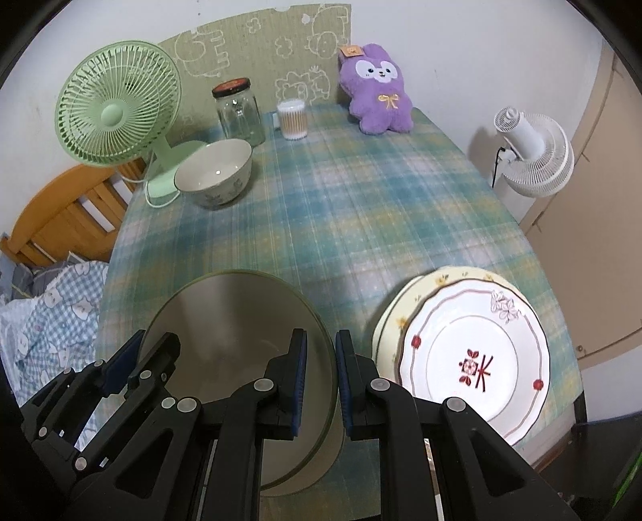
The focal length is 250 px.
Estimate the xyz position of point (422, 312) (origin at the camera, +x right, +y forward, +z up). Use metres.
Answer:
(0.092, 0.206, -0.034)

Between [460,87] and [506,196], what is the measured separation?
2.371 feet

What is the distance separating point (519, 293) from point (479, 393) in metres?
0.12

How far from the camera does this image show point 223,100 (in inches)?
12.86

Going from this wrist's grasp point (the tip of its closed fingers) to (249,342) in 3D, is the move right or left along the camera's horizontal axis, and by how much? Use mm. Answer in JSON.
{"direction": "left", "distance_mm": 48}

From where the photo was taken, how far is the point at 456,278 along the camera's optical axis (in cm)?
22.7

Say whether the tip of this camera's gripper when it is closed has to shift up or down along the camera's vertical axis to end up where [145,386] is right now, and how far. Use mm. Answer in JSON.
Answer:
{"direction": "down", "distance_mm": 17}

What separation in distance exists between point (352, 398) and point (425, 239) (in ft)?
0.91

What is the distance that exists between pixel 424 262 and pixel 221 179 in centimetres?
32.6

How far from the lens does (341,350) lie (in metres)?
0.10

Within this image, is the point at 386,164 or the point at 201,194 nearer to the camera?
the point at 201,194

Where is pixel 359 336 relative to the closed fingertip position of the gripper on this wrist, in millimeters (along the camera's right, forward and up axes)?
(40, 121, -28)

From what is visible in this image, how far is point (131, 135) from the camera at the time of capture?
0.24 metres

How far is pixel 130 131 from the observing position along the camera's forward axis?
23.1 centimetres

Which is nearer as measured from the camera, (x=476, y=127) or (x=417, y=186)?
(x=417, y=186)

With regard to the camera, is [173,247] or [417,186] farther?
[417,186]

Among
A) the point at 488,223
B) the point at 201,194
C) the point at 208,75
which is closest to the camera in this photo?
the point at 201,194

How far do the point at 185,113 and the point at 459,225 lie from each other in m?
0.60

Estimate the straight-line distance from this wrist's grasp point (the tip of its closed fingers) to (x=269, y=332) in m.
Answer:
0.04

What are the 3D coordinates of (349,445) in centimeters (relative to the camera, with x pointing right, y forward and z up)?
(2.9, 19.7, -16.5)

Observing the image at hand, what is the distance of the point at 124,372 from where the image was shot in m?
0.11

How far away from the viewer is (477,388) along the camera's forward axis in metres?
0.19

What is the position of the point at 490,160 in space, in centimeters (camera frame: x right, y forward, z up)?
(65.6, 70.7, 43.6)

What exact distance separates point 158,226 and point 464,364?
472mm

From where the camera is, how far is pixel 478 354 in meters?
0.20

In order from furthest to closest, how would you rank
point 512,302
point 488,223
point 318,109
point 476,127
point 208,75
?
point 476,127 → point 318,109 → point 208,75 → point 488,223 → point 512,302

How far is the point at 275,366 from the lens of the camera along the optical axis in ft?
0.30
